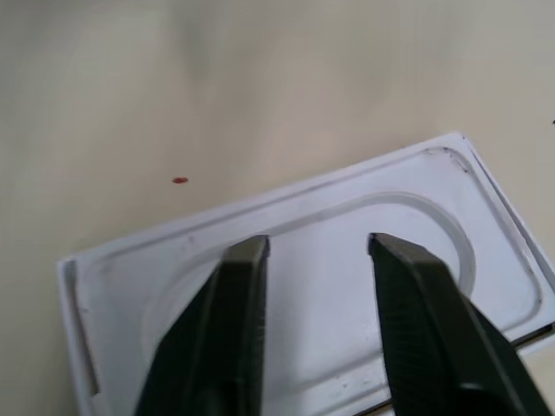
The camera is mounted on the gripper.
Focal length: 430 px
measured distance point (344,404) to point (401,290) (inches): 2.5
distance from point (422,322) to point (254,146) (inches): 5.9
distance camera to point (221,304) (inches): 2.7
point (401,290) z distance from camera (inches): 3.0
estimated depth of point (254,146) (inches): 8.0
